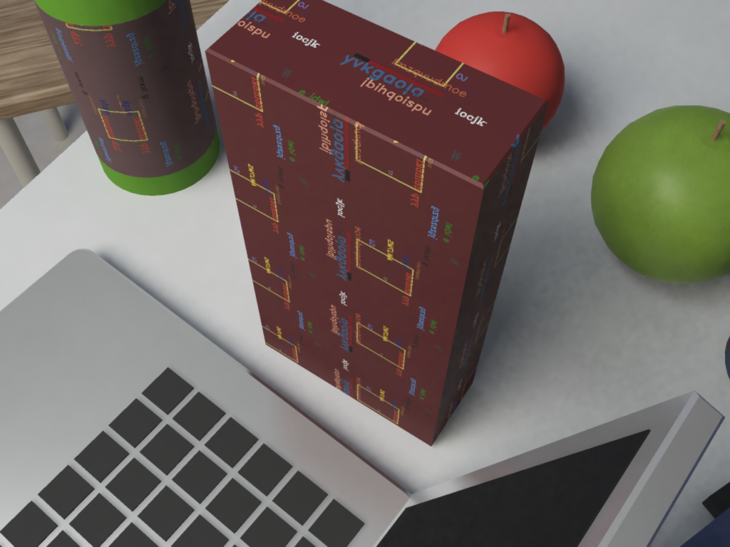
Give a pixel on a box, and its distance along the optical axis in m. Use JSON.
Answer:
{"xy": [371, 200], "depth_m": 0.238}

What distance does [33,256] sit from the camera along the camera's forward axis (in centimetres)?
40.7

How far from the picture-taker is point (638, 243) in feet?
1.185

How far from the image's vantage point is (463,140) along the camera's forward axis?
212 millimetres

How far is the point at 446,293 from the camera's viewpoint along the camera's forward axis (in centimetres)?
25.2

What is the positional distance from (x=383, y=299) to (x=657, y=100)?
0.893 ft

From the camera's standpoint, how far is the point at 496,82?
0.224 meters

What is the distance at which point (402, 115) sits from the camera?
217mm

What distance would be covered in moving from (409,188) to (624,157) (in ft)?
0.578

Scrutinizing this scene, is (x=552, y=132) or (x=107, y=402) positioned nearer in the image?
(x=107, y=402)

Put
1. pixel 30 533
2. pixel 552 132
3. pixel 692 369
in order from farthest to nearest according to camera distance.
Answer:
1. pixel 552 132
2. pixel 692 369
3. pixel 30 533

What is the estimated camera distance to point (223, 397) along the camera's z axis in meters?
0.353

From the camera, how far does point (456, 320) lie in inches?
10.24

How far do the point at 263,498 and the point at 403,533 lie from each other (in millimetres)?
70

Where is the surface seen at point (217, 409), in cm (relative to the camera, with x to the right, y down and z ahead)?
(-6.3, 5.8, 34.9)

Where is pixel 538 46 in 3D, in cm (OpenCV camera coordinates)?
(8.6, -11.2, 40.2)

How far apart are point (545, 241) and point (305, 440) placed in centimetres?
16.2

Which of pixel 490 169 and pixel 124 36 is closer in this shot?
pixel 490 169
